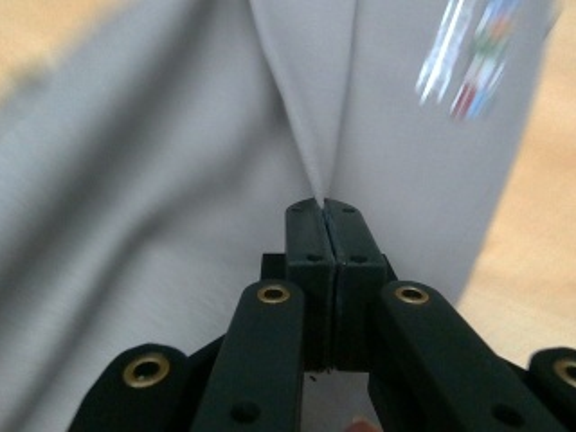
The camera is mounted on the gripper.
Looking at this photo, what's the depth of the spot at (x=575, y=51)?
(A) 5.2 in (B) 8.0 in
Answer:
B
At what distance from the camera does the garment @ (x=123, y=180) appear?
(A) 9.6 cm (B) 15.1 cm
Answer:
B
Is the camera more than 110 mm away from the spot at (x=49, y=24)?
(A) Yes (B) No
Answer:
A
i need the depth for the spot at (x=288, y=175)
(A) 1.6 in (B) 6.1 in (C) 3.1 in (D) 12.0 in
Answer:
B
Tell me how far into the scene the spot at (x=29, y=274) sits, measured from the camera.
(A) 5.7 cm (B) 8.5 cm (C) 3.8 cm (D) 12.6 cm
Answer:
D
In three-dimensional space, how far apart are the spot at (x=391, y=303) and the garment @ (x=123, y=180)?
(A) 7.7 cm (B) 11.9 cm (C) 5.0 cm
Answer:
B
